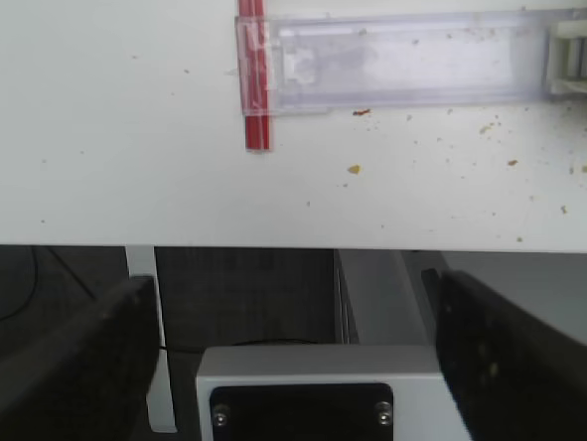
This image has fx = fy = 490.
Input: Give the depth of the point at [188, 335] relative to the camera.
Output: About 117 centimeters
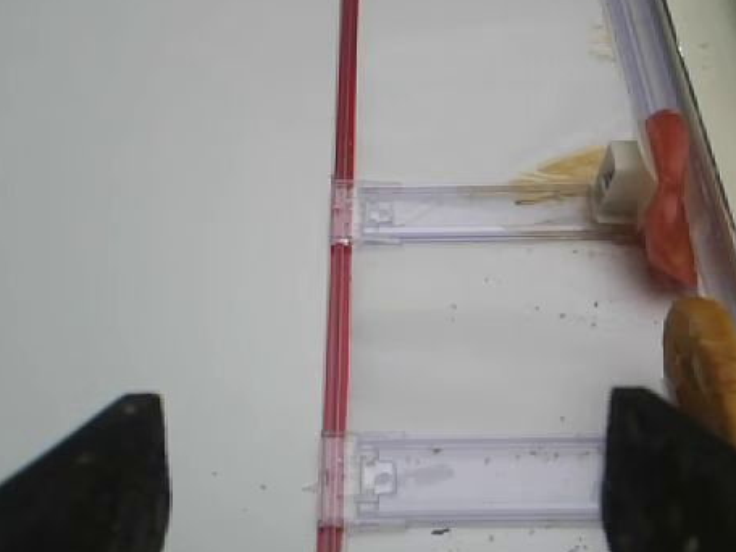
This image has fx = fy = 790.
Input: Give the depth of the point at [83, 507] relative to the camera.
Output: About 9 centimeters
